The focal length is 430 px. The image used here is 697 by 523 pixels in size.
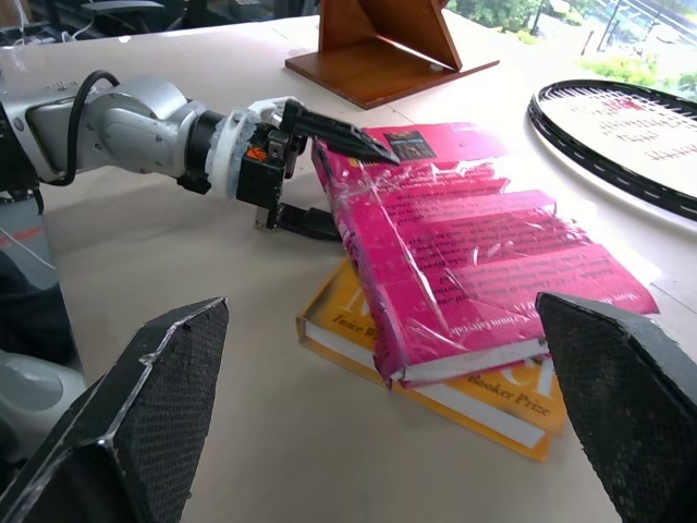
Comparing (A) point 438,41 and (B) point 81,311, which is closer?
(B) point 81,311

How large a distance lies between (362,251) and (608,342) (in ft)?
0.618

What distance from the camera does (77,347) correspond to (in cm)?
26.6

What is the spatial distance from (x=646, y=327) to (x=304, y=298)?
238 mm

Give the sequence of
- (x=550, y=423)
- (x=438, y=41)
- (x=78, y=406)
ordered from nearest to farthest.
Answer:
(x=78, y=406)
(x=550, y=423)
(x=438, y=41)

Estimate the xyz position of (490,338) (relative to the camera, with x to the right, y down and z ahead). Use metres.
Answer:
(0.073, 0.038, 0.215)

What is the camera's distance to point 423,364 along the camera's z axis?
8.06 inches

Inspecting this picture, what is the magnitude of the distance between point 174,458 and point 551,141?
1.609 ft

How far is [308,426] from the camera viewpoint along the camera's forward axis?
233 millimetres

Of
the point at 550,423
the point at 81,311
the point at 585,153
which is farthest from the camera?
the point at 585,153

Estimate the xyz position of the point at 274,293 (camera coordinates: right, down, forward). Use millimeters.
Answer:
(-49, 22, 297)

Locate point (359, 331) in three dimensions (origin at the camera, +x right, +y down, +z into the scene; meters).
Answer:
(0.009, 0.041, 0.257)

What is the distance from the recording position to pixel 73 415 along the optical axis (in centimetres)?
6.1

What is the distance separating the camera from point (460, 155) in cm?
34.2

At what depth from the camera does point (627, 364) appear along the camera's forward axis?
0.227 feet

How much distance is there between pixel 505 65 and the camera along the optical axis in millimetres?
641

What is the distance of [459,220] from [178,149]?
0.636ft

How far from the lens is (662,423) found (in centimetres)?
6.2

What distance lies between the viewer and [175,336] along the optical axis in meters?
0.076

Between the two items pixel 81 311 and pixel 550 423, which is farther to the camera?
pixel 81 311

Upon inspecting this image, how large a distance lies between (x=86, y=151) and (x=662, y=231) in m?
0.467

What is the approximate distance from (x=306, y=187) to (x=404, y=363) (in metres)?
0.218

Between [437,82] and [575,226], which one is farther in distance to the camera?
[437,82]
